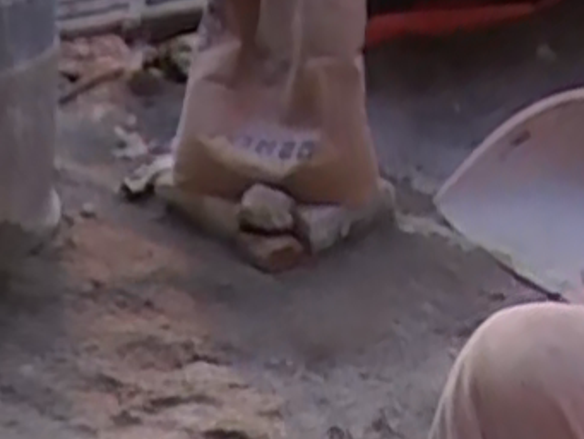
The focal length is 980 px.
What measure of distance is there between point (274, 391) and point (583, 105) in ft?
2.927

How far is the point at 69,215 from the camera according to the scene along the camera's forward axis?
1769mm

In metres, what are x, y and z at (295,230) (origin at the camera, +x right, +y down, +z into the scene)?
(0.006, 0.018, 1.623)

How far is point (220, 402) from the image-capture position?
1.263 meters

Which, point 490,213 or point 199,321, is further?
point 490,213

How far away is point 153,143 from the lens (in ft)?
6.728

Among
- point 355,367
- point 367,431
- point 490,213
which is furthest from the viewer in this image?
point 490,213

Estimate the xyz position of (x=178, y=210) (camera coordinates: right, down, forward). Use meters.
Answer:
(-0.204, -0.017, 1.792)

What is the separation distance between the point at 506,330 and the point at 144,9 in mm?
1827

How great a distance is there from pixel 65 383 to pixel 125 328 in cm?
14.2

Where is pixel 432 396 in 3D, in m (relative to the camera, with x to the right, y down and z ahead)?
(0.184, 0.233, 1.275)

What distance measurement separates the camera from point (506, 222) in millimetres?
1719

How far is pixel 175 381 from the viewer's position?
1.336 m

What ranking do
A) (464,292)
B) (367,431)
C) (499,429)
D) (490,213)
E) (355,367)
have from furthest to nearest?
(490,213) > (464,292) > (355,367) > (367,431) > (499,429)

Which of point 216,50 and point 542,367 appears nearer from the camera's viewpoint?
point 542,367

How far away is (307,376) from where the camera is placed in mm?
1348

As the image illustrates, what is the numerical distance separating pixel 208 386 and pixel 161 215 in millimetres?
549

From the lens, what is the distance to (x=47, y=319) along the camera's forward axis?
4.810 ft

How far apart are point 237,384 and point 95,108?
3.396 feet

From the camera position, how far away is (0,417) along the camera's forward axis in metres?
1.230

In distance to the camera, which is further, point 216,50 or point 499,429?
point 216,50

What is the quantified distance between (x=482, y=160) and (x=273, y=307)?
1.685 feet

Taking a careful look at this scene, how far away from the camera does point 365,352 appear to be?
1.395 m
